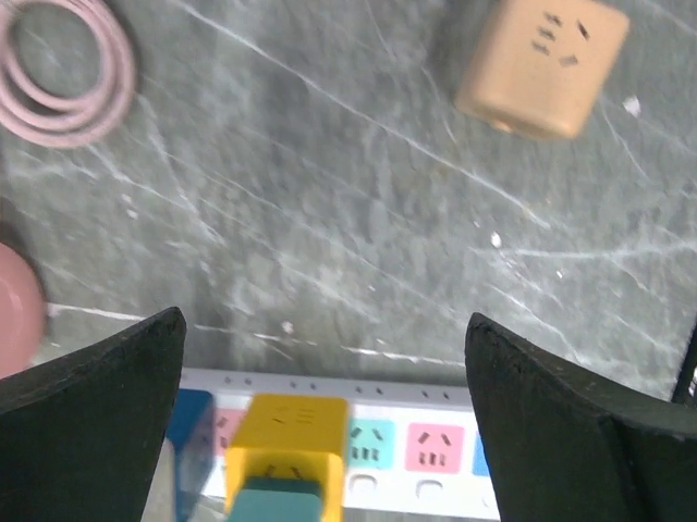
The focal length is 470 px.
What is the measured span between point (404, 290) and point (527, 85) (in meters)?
0.14

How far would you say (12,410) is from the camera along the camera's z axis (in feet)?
0.23

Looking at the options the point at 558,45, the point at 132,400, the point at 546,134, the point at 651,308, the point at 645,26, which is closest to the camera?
the point at 132,400

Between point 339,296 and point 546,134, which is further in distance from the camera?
point 339,296

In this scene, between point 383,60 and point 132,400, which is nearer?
point 132,400

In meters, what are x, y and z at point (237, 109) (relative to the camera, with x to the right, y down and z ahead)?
(-0.066, -0.090, 0.279)

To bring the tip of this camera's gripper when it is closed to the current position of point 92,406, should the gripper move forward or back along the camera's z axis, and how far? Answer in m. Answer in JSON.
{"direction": "back", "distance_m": 0.057}

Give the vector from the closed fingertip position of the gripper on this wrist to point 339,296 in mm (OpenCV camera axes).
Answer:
(2, 4, 153)

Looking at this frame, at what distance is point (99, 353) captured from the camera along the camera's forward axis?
10.0 cm

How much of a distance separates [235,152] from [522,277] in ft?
0.63

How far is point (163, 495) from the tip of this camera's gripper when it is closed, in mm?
138

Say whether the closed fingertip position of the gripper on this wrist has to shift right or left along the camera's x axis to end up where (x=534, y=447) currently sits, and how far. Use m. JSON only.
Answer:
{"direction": "right", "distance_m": 0.045}

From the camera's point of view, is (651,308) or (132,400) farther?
(651,308)

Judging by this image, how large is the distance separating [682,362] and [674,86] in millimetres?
171

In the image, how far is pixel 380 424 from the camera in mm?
287

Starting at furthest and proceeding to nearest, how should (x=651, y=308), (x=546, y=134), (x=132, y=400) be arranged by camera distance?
(x=651, y=308), (x=546, y=134), (x=132, y=400)

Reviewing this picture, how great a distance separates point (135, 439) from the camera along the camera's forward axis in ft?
0.37

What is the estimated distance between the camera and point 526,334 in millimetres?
302

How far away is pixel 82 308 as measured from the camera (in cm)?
31.1

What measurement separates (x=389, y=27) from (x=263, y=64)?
75mm

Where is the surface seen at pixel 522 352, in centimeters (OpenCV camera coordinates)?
(3.9, 2.1, 10.6)

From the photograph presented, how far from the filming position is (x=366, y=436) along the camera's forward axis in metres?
0.29

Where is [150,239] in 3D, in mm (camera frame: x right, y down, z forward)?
(-126, -14, 299)

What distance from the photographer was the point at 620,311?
0.30 metres

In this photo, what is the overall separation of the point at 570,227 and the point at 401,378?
0.468 ft

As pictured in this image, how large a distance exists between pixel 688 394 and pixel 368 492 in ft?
0.72

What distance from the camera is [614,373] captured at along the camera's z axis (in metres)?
0.30
